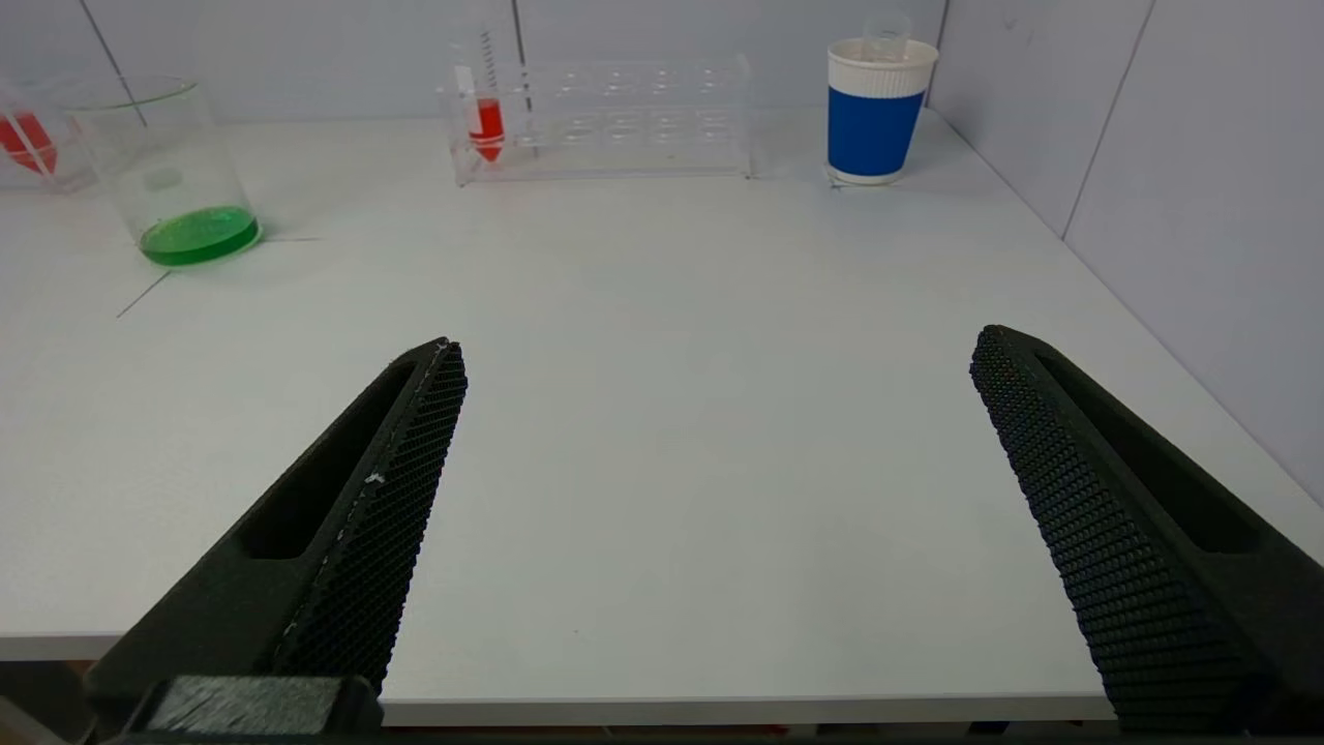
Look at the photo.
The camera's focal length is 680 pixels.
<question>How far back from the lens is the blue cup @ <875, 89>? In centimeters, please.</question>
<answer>Its depth is about 46.7 cm.</answer>
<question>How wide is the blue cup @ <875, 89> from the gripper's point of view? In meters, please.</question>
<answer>0.063 m wide.</answer>
